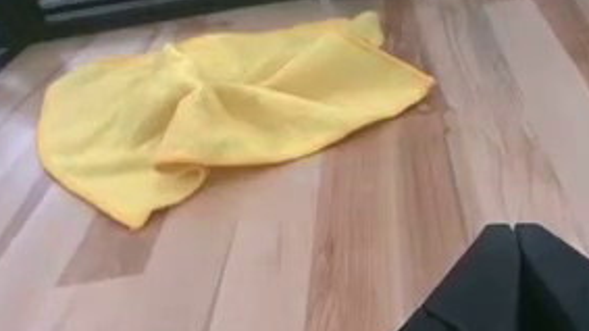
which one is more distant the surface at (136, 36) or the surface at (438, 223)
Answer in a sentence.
Of the surface at (136, 36) and the surface at (438, 223), the more remote from the camera is the surface at (136, 36).
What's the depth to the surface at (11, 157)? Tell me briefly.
The depth of the surface at (11, 157) is 0.531 metres.
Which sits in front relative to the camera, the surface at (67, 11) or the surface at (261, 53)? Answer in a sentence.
Of the surface at (67, 11) and the surface at (261, 53), nearest the camera position is the surface at (261, 53).
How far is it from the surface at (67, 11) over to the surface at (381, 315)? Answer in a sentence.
The straight-line distance between the surface at (67, 11) and the surface at (381, 315) is 0.569 metres.
